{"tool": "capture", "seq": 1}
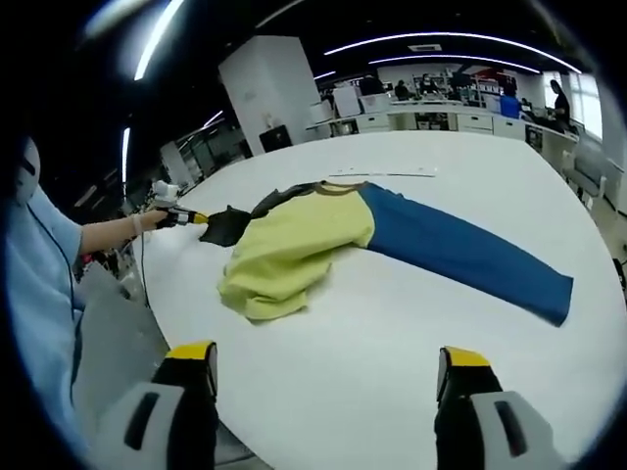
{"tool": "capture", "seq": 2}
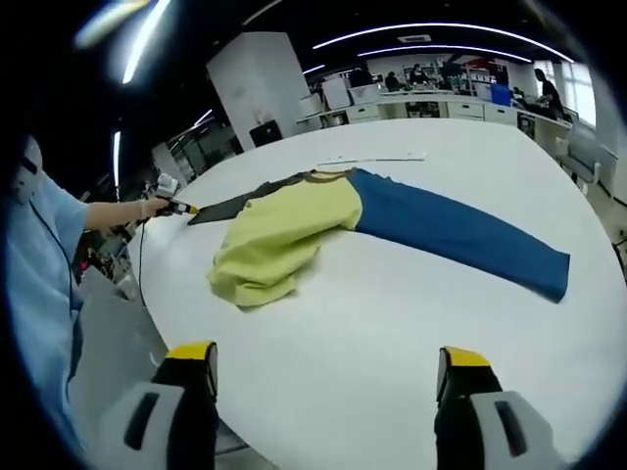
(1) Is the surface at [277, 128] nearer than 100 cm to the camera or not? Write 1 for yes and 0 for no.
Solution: 0
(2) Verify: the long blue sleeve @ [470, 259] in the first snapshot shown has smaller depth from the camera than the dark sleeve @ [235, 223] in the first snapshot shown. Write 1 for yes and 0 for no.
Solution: 1
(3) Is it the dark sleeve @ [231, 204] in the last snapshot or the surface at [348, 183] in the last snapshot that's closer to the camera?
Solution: the surface at [348, 183] in the last snapshot
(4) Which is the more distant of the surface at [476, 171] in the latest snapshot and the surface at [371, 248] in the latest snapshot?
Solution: the surface at [476, 171] in the latest snapshot
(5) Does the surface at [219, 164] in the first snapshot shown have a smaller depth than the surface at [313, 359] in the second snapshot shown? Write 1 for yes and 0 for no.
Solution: 0
